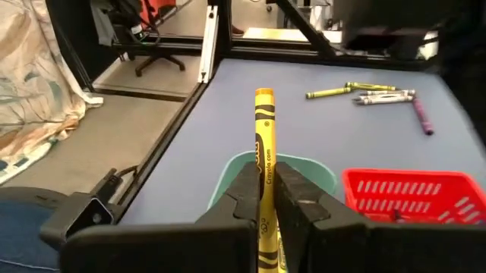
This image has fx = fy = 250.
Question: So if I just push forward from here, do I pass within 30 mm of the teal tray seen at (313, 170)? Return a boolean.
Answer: false

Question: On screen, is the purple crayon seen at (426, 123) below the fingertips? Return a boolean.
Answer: false

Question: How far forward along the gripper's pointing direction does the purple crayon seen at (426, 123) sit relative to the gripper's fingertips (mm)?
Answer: 235

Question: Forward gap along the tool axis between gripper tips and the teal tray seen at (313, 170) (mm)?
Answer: 117

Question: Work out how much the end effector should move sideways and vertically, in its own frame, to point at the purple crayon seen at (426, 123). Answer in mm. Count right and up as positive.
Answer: [248, -48]

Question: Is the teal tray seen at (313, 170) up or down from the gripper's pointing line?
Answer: down

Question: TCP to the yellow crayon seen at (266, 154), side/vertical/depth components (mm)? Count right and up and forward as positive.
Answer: [-1, 14, -4]

